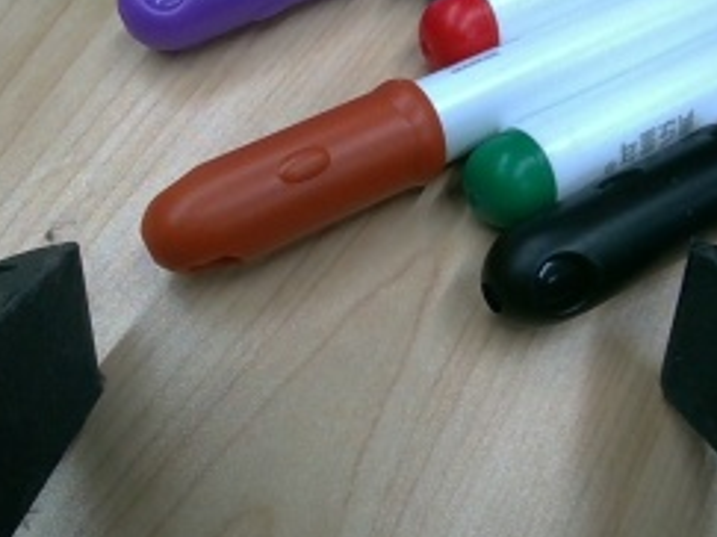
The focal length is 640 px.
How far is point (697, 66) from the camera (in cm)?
10.4
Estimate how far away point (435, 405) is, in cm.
9.6
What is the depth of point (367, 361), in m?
0.098
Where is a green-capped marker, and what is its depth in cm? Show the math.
Location: (508, 178)
Edges: (467, 198), (543, 160)
Size in pixels = √((543 - 467)² + (198 - 160)²) = 85 px
Physical size ≈ 1.3 cm
Distance from the camera = focal length · physical size / size in pixels = 640 · 1.3 / 85 = 9.8 cm
